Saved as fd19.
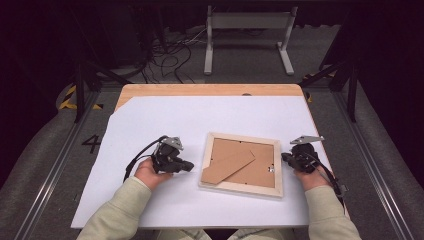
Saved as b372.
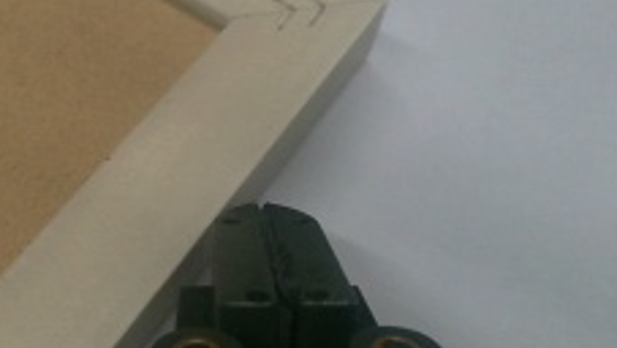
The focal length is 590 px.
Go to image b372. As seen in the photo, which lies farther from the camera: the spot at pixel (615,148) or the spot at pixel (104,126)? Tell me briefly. The spot at pixel (615,148), I'd say.
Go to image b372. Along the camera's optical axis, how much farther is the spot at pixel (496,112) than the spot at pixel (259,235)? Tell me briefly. 5 cm farther.
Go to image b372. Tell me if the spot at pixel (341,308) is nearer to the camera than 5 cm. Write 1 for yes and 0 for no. 0
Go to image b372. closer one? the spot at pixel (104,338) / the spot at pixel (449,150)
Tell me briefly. Closer: the spot at pixel (104,338)
